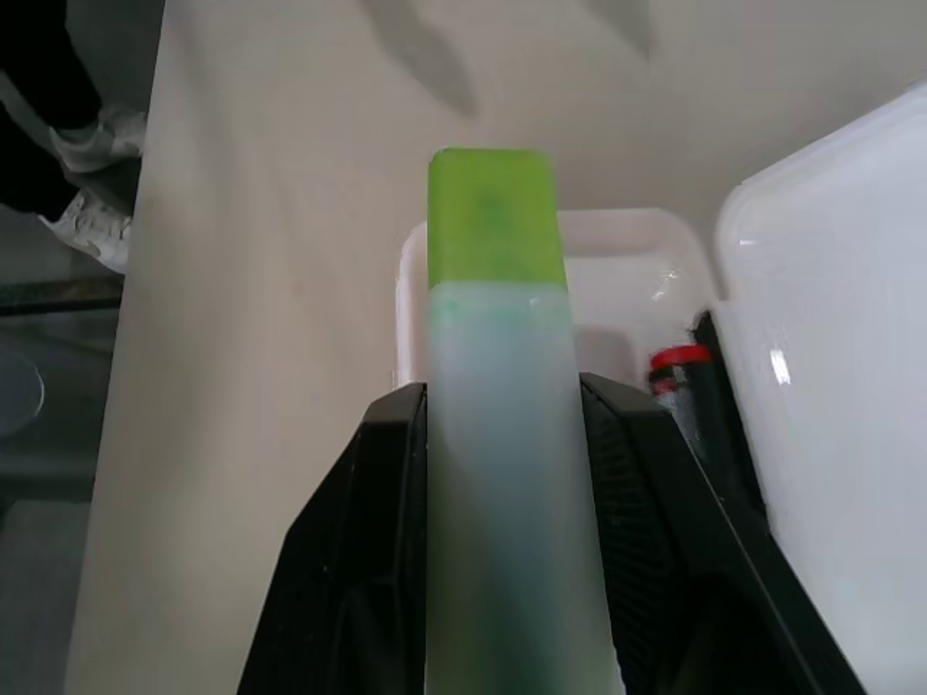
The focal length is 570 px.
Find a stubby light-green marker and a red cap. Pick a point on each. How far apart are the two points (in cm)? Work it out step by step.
Stubby light-green marker: pixel (516, 587), depth ≈ 7.6 cm
Red cap: pixel (681, 354), depth ≈ 16.6 cm
Offset across the image ≈ 6.5 cm
Depth offset = 16.6 - 7.6 = 9.0 cm
Total distance = √(offset across the image² + depth offset²) = √(6.5² + 9.0²) = 11.1 cm
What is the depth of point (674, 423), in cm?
7.3
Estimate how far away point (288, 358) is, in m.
0.178
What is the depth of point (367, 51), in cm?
22.4
